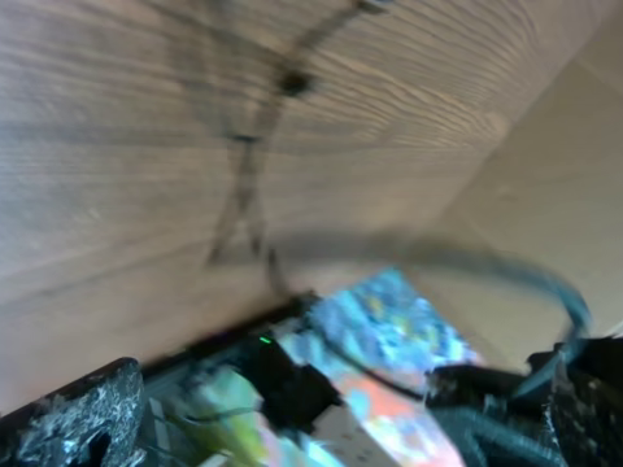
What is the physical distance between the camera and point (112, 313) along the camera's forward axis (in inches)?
13.81

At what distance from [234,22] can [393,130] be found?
266 mm

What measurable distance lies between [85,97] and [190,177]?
0.309ft

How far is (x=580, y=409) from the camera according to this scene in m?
0.078

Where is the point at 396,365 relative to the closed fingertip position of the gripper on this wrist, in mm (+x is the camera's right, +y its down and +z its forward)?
(224, 324, 1033)

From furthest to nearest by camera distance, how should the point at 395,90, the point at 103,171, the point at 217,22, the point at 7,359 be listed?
1. the point at 395,90
2. the point at 7,359
3. the point at 103,171
4. the point at 217,22

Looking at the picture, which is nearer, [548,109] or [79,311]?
[79,311]

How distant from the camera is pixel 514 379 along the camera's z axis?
0.127 meters

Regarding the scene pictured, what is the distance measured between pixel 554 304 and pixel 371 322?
18.55 inches

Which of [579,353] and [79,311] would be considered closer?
[579,353]

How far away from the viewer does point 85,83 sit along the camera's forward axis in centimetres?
19.9

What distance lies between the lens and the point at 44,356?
333mm

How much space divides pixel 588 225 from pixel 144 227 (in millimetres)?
822

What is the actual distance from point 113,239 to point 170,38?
0.140 meters

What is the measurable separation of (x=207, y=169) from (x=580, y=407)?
264 mm

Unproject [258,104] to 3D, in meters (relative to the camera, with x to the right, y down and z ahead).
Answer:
(-0.034, -0.086, 0.284)

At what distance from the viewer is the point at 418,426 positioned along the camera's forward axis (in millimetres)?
1105

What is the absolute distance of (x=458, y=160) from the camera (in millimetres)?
725

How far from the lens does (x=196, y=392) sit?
0.541 meters

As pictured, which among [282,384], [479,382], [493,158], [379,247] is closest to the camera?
[479,382]

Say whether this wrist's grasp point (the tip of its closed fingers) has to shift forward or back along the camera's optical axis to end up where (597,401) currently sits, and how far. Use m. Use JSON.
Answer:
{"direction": "back", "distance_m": 0.022}

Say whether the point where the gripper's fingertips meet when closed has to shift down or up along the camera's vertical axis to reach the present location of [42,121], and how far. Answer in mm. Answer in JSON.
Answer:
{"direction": "up", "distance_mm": 84}

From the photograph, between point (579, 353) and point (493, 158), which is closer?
point (579, 353)

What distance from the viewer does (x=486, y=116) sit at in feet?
2.117

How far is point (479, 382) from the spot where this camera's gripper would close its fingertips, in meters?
0.057

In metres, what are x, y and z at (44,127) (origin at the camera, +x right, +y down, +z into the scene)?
(-0.120, -0.048, 0.203)

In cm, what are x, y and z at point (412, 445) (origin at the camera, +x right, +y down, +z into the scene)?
(27.5, 57.8, 112.0)
